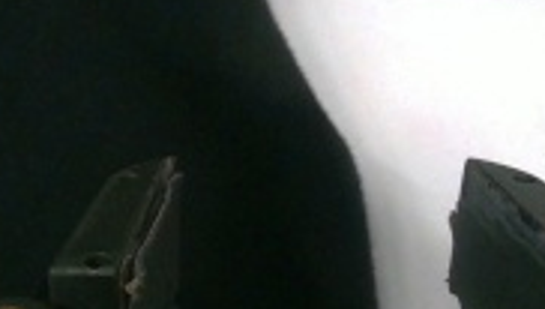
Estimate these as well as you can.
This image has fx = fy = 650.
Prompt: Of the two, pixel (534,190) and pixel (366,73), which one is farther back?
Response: pixel (366,73)

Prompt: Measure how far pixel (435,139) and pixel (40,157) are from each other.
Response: 97 mm

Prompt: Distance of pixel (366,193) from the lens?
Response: 148 mm

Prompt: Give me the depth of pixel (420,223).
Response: 146 mm

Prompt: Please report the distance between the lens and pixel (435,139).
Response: 157 mm

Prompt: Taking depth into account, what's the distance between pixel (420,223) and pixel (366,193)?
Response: 14 mm

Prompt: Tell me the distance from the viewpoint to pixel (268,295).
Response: 126 mm

